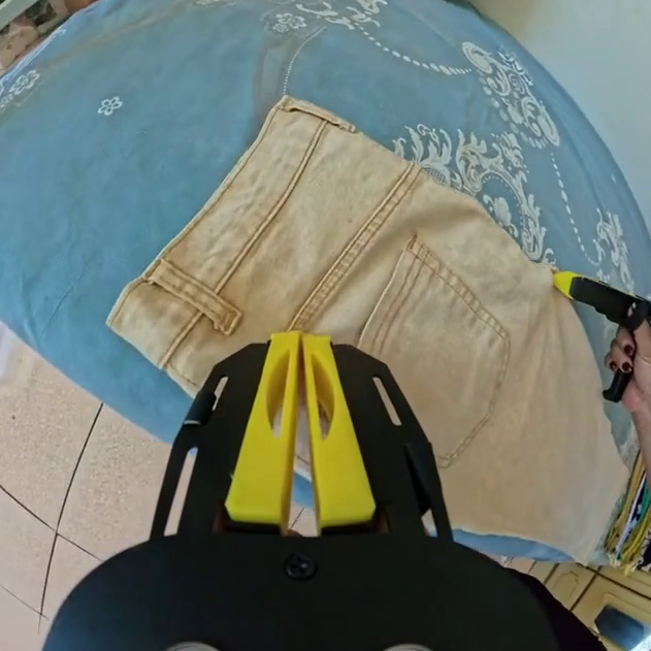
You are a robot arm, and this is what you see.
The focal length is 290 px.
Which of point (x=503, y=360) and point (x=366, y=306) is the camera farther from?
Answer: point (x=503, y=360)
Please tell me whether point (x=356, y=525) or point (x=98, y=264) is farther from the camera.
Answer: point (x=98, y=264)
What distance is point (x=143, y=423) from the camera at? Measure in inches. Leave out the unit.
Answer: 6.8
